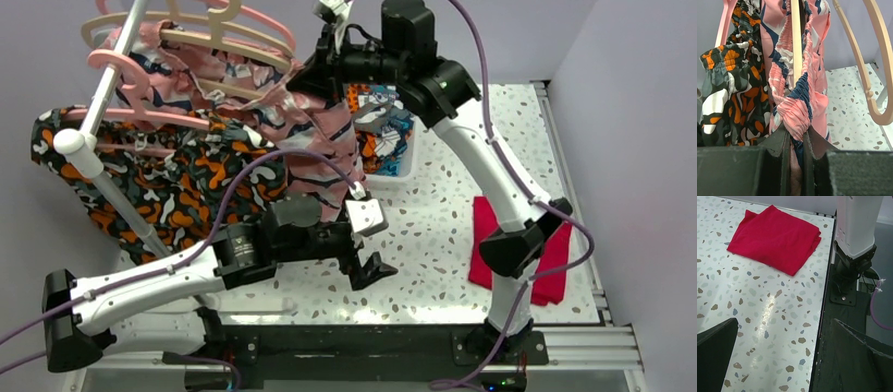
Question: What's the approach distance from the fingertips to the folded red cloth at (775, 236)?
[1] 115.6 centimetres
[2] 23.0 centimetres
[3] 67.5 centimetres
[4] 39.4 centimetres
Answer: [4] 39.4 centimetres

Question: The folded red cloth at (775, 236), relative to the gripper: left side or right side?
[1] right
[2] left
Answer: [2] left

